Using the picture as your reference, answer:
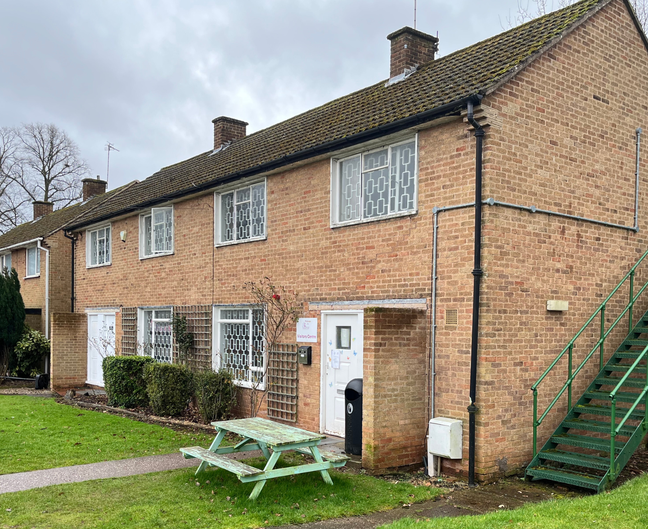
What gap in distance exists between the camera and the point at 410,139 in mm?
9234

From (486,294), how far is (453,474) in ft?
7.70

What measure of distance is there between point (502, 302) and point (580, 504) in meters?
2.61

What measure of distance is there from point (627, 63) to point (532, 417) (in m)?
6.00

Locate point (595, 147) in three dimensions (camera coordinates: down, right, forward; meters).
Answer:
(-1.77, 4.12, 9.50)

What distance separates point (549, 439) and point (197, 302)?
8363 mm

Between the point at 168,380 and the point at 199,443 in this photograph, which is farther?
the point at 168,380

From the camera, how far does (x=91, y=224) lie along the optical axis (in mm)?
18781

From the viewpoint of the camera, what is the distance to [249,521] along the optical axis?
614cm

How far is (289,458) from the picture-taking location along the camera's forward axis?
8.77 meters

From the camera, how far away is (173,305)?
584 inches

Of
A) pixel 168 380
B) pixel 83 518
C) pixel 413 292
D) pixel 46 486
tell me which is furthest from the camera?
pixel 168 380

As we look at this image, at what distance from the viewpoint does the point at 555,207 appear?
885 cm

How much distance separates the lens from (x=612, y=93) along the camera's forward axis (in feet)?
32.3

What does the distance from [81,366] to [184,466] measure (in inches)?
457

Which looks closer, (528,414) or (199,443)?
(528,414)

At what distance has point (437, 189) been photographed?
866 cm

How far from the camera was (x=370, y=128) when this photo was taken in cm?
950

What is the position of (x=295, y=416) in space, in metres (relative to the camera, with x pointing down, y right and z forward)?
(2.65, -0.50, 10.95)

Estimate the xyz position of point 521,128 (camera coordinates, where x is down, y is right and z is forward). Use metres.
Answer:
(-1.84, 2.69, 8.52)

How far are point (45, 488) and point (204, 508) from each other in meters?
2.22

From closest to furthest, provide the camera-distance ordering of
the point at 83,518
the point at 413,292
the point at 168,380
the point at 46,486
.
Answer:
the point at 83,518 < the point at 46,486 < the point at 413,292 < the point at 168,380

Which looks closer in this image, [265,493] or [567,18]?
[265,493]
